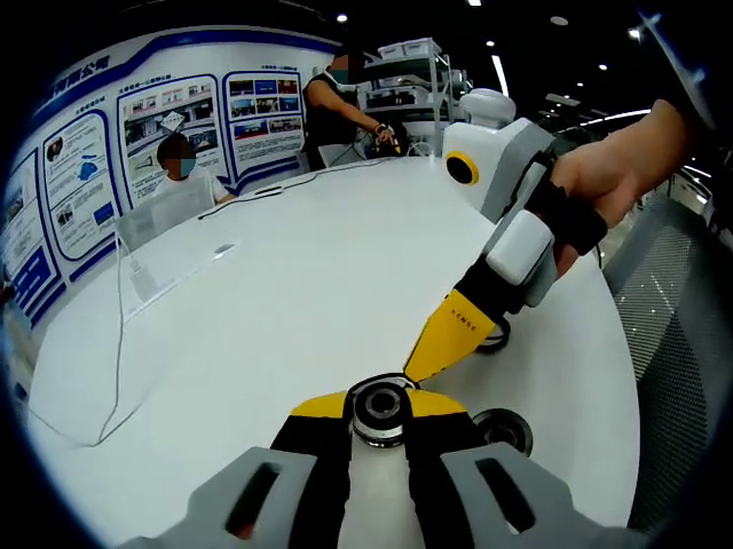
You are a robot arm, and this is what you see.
**Question:** distance from camera to the spot at pixel (338, 398), in centimetres?
**Answer:** 9.5

**Question:** Depth to the spot at pixel (242, 379), please. Measure in centimetres.
**Answer:** 16.0

**Question:** Distance from camera: which is greater, the metal wheel at (381, 412) or the spot at pixel (538, 352)?
**Answer:** spot at pixel (538, 352)

